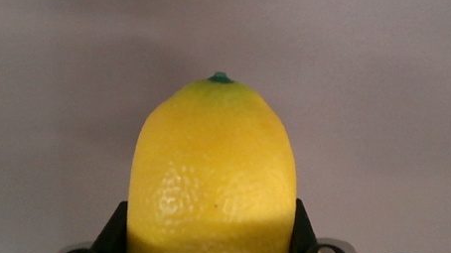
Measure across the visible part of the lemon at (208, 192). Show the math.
Real span ~ 5.6 cm
Opposite edges: (129, 192), (295, 192)
Apparent span = 295 - 129 = 166 px
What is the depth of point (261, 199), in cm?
11.9
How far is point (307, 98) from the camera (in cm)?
26.8
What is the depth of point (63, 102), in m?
0.274
